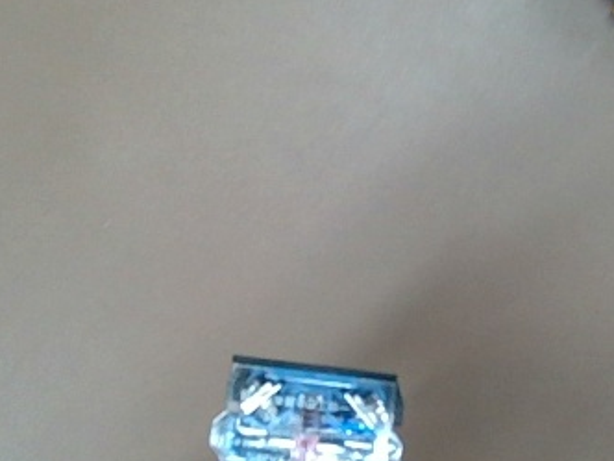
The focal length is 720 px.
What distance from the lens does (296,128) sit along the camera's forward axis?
438mm

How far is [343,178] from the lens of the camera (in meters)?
0.44

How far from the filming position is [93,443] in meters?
0.49

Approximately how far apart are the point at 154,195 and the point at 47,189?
0.07 metres

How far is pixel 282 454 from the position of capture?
0.451 ft

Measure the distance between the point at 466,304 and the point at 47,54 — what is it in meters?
0.30

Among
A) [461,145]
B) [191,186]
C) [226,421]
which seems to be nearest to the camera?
[226,421]

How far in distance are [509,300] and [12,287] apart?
32.3cm

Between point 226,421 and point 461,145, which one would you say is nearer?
point 226,421

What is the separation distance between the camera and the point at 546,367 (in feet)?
1.43

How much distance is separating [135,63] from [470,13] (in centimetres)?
19.9

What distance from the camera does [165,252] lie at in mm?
461

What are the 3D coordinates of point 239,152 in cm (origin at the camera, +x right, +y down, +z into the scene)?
(-4.0, -4.6, 44.5)

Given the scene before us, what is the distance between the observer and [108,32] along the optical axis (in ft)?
1.47

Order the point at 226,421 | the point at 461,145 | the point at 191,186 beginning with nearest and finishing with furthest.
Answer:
the point at 226,421, the point at 461,145, the point at 191,186

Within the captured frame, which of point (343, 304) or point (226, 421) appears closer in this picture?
point (226, 421)

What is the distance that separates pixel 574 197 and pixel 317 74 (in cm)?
16.7

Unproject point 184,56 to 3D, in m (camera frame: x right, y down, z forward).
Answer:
(-0.072, -0.102, 0.442)

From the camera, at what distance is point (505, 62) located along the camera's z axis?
1.362 ft

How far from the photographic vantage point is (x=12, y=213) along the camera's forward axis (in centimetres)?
47.2

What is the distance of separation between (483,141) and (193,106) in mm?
175

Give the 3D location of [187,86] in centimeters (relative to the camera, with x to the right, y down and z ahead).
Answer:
(-7.1, -8.5, 44.5)

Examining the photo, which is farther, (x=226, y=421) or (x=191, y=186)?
(x=191, y=186)
